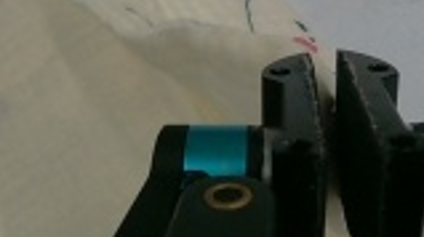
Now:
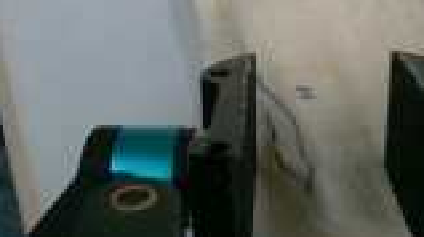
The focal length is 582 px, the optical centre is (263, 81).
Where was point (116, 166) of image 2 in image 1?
on the gripper
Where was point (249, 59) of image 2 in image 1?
on the gripper
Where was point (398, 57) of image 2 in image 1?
on the gripper
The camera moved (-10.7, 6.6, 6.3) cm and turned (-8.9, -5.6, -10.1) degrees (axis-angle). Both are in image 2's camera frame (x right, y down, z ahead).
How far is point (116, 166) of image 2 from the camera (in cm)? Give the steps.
In image 1: it moves with the camera, so can't triangulate
Estimated depth ~ 7.9 cm
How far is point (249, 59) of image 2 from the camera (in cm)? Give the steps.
In image 1: it moves with the camera, so can't triangulate
Estimated depth ~ 9.6 cm
